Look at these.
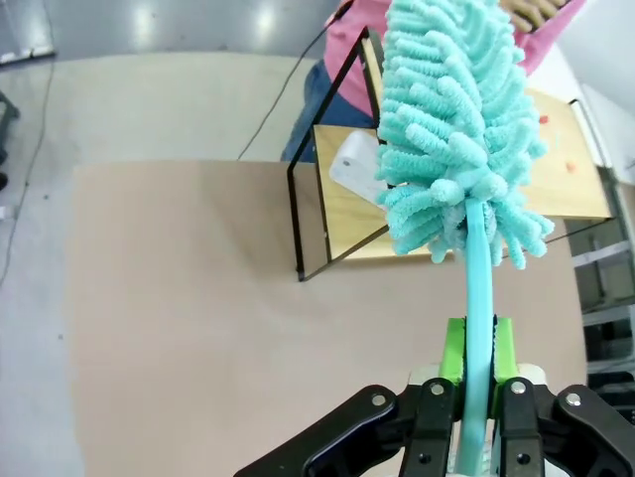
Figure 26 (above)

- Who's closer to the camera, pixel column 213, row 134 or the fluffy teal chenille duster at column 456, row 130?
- The fluffy teal chenille duster at column 456, row 130.
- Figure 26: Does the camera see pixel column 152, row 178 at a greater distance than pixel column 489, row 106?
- Yes.
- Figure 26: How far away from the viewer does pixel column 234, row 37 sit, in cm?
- About 165.6 cm.
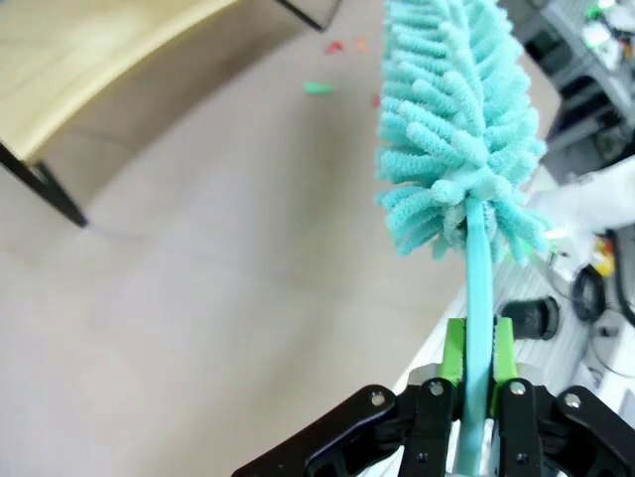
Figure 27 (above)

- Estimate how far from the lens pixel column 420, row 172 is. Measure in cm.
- About 15.1 cm.
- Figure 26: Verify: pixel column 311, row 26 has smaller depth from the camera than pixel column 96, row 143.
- No.
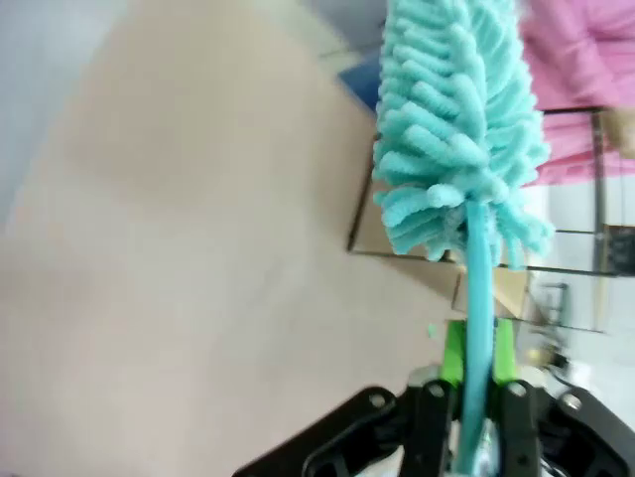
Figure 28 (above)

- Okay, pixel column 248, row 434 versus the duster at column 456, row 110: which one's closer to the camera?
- The duster at column 456, row 110.
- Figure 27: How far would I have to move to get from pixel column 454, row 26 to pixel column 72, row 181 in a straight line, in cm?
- About 35.9 cm.
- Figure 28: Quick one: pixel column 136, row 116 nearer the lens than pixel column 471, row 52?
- No.
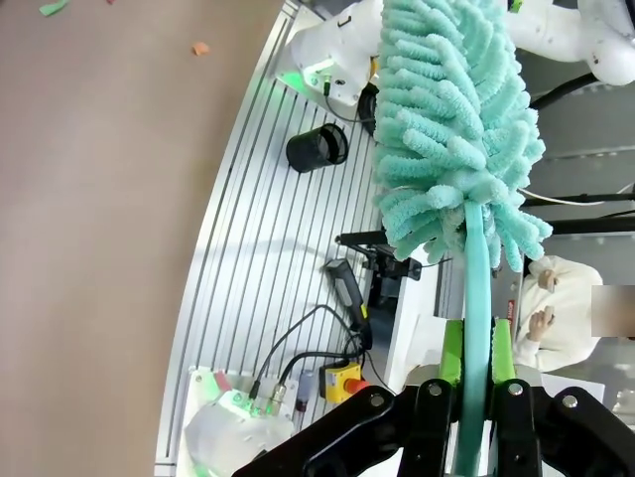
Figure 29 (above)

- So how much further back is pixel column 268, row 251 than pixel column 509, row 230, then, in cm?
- About 39.7 cm.
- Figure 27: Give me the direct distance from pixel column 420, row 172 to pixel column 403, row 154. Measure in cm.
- About 1.1 cm.
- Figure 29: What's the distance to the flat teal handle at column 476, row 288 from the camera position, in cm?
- About 12.8 cm.
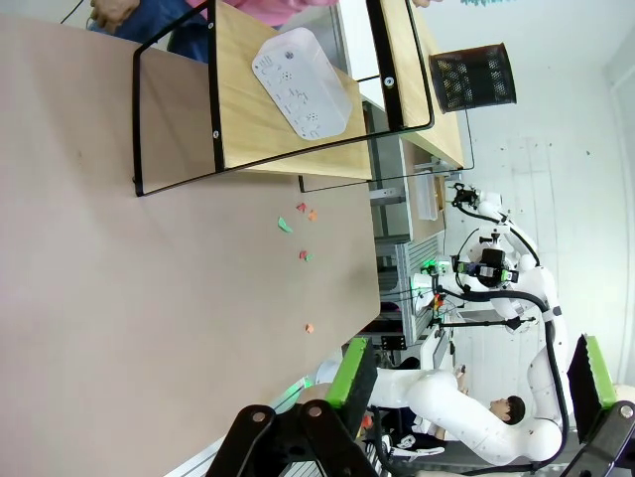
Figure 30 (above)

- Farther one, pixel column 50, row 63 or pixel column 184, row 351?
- Pixel column 184, row 351.
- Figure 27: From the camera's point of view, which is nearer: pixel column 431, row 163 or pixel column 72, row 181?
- Pixel column 431, row 163.
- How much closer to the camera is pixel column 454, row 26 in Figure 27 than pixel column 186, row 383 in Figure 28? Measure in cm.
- 19.2 cm.
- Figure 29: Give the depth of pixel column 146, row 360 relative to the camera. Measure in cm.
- About 38.8 cm.
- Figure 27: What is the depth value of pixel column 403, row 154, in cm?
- About 15.2 cm.
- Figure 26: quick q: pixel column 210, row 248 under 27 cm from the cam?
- No.
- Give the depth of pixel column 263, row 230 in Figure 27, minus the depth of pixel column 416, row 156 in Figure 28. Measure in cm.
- 24.6 cm.
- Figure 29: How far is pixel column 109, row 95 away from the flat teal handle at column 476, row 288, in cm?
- About 46.6 cm.
